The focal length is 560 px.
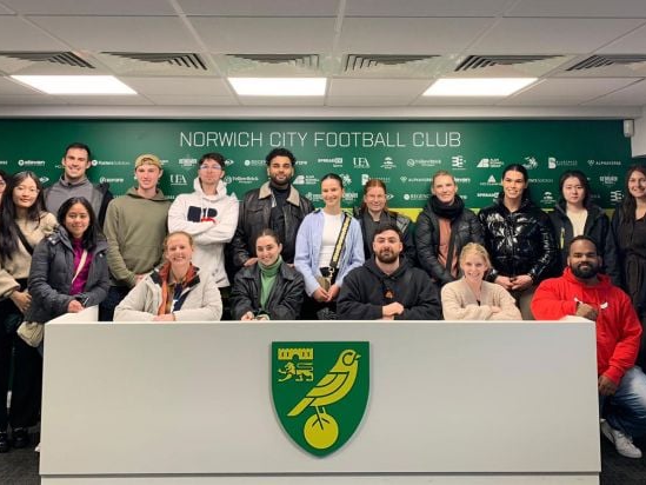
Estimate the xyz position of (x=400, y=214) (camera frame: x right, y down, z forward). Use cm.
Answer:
(63, -22, 452)

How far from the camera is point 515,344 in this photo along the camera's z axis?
8.47 feet

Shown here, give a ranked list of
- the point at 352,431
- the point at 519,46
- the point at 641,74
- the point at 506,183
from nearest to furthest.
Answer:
1. the point at 352,431
2. the point at 519,46
3. the point at 641,74
4. the point at 506,183

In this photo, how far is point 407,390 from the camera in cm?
258

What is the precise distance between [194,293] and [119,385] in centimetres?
89

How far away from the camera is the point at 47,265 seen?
3430 mm

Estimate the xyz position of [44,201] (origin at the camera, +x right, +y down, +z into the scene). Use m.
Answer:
(-1.85, -0.27, 3.74)

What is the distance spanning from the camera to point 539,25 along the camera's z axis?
276 cm

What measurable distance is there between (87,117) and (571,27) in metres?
3.80

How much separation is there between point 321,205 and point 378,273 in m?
1.51

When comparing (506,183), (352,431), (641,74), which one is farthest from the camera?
(506,183)

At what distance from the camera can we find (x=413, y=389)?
8.46 ft

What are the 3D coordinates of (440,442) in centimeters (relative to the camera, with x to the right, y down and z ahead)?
(54, 92, 256)

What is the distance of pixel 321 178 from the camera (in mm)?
4876

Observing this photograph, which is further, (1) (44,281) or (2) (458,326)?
(1) (44,281)

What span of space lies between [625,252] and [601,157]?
1.11 meters

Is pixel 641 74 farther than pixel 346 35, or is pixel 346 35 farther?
pixel 641 74

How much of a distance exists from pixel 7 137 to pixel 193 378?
3.43 m

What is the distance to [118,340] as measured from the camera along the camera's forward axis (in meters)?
2.57

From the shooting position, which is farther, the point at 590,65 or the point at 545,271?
the point at 545,271

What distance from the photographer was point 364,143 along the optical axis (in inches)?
192

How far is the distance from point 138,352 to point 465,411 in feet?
5.02

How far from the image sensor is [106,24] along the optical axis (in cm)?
277
